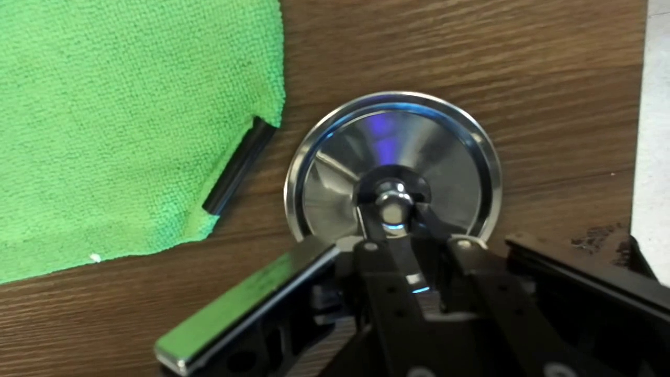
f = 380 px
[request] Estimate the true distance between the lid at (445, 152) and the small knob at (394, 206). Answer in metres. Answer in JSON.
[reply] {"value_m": 0.033}
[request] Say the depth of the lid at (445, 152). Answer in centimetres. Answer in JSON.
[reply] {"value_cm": 17.2}
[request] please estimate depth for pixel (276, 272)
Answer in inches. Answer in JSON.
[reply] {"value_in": 4.4}
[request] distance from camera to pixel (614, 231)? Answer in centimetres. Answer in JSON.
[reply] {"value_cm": 18.7}
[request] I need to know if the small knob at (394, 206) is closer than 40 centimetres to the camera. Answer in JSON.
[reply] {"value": true}
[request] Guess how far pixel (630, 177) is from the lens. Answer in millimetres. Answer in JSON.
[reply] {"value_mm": 178}
